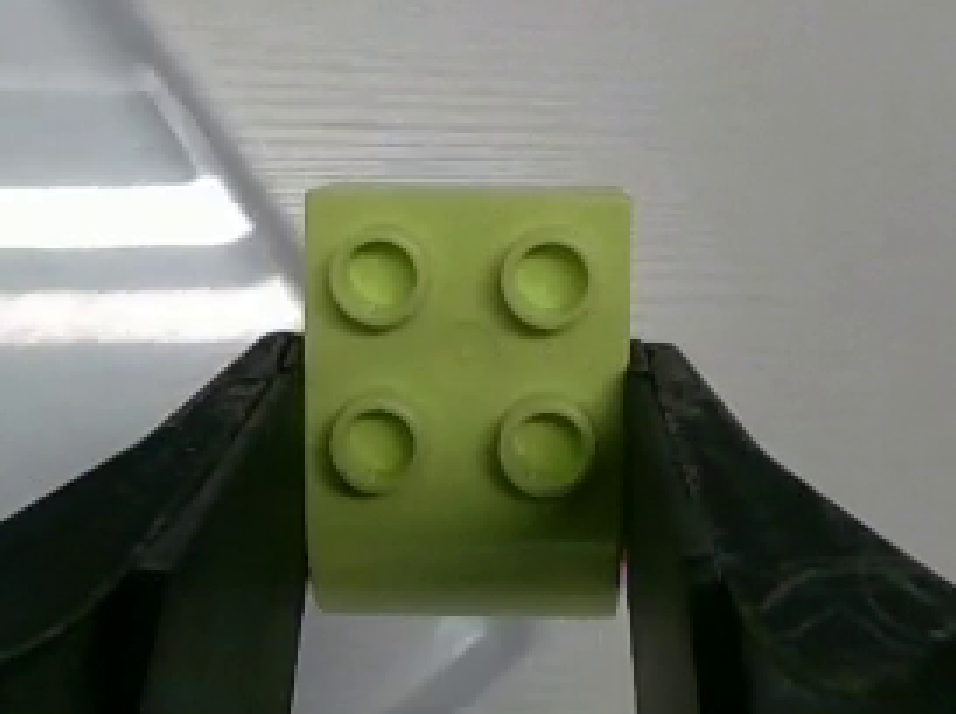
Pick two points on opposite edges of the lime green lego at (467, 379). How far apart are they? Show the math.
Actual size ≈ 4.2 cm
Edge pixels: (467, 187), (467, 610)
Size in the image = 610 - 187 = 423 px
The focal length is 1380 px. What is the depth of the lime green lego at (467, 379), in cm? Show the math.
Distance from the camera = focal length * actual size / size in the image = 1380 * 4.2 / 423 = 13.7 cm
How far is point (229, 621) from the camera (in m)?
0.101
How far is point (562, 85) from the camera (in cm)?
33.8
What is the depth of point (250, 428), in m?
0.113
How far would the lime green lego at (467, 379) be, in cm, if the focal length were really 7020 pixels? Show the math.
Distance from the camera = focal length * actual size / size in the image = 7020 * 4.2 / 423 = 69.7 cm
